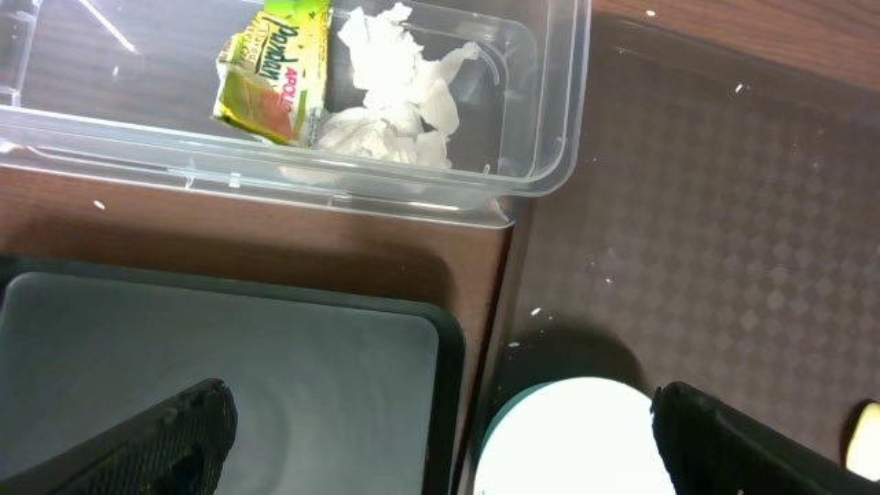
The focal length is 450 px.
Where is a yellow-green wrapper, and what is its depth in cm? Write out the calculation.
Location: (272, 55)
Edge pixels: (217, 66), (325, 74)
Size in pixels = sqrt((325 - 217)**2 + (74 - 66)**2) = 108 px
Real size ~ 5.7 cm
Distance = focal length * real size / size in pixels = 450 * 5.7 / 108 = 23.8 cm
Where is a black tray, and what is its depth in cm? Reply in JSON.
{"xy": [14, 266], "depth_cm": 25.0}
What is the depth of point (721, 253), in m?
0.304
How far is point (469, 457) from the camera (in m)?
0.271
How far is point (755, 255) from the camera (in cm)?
30.7
